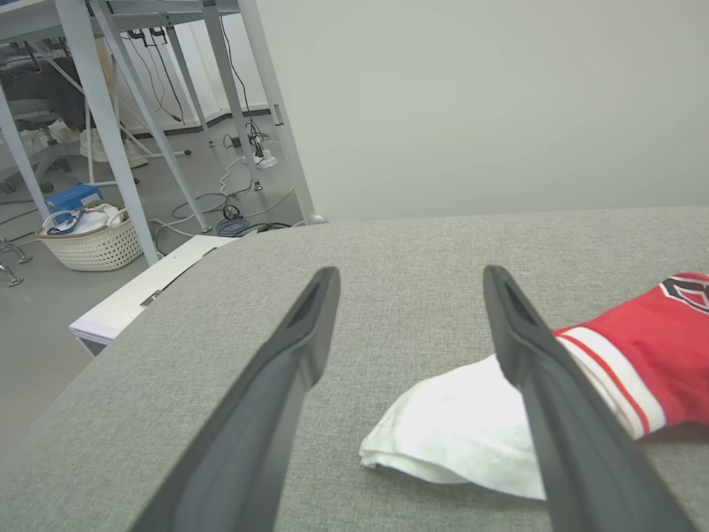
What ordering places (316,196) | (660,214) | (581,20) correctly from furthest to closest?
(316,196) → (581,20) → (660,214)

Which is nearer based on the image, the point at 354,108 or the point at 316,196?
the point at 354,108

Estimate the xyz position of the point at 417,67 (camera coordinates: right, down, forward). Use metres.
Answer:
(0.093, -0.296, 0.516)

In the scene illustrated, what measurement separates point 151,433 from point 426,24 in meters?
0.553

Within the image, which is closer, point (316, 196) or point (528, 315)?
point (528, 315)

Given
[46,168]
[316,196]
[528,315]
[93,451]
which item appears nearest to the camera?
[528,315]

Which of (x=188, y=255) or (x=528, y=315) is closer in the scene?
(x=528, y=315)

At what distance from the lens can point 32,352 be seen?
985mm

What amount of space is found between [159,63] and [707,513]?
2.843 m

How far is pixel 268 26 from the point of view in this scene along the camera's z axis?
0.542m

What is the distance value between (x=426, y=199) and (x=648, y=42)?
38.9 centimetres

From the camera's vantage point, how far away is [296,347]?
0.255 feet

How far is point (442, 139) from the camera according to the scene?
0.571 metres

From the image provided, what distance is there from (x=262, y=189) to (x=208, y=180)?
38.9cm

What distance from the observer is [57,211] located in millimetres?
1337

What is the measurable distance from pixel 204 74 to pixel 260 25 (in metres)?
2.482

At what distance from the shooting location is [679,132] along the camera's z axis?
0.465 metres

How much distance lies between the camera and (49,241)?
1.234 meters

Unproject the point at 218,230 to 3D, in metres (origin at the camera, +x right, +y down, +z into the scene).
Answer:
(-0.489, -0.131, 1.353)

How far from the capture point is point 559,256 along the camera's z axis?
287 mm

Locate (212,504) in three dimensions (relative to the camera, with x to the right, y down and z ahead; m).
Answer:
(-0.021, 0.035, 0.055)

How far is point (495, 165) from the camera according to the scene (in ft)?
1.878

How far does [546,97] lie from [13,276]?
1.761m
